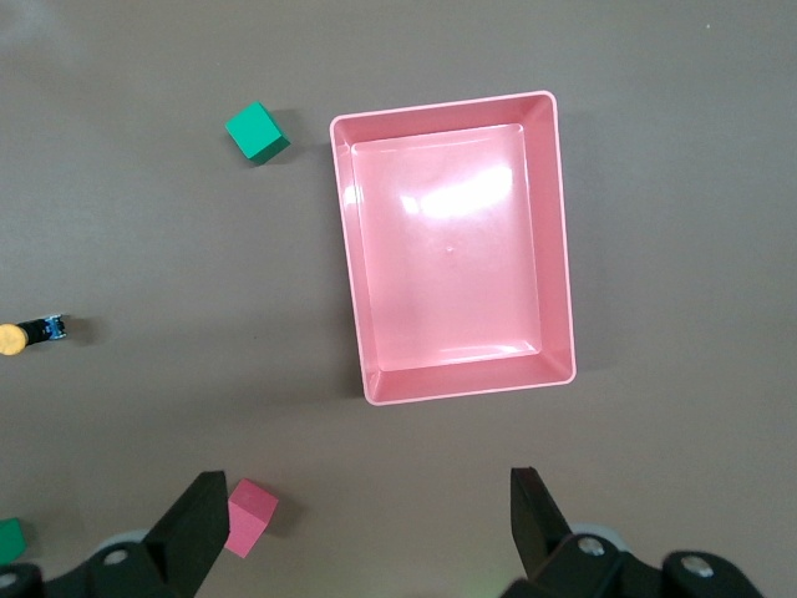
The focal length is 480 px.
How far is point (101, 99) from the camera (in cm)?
59.9
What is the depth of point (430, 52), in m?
0.586
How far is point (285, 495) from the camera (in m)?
0.674
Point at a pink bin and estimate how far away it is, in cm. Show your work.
Pixel: (561, 238)
Edge pixels: (441, 104), (475, 394)
Size in pixels = sqrt((475 - 441)**2 + (394 - 104)**2) = 292 px
True size ~ 32.7 cm
Distance = focal length * true size / size in pixels = 480 * 32.7 / 292 = 53.8 cm
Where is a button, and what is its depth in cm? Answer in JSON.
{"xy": [30, 333], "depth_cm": 57.2}
